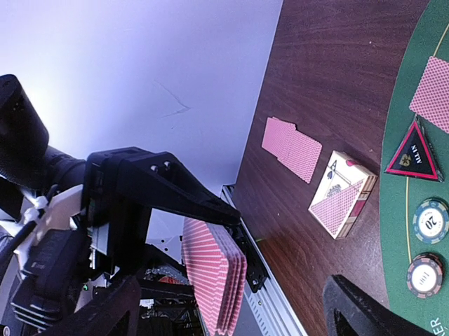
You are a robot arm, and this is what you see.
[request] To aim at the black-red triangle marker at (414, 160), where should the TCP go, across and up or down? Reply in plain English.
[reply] Adjust 17.5 cm to the right and 2.0 cm up.
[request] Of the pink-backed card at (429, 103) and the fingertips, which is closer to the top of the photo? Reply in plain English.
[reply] The pink-backed card at (429, 103) is closer to the top edge than the fingertips.
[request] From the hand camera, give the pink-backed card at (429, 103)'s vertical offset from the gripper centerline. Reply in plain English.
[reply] 7.6 cm up relative to the gripper axis.
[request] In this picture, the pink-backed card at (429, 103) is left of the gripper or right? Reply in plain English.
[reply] Right!
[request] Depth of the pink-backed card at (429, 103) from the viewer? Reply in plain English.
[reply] Its depth is about 16.9 cm.
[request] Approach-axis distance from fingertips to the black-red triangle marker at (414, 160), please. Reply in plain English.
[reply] Approximately 10.4 cm.
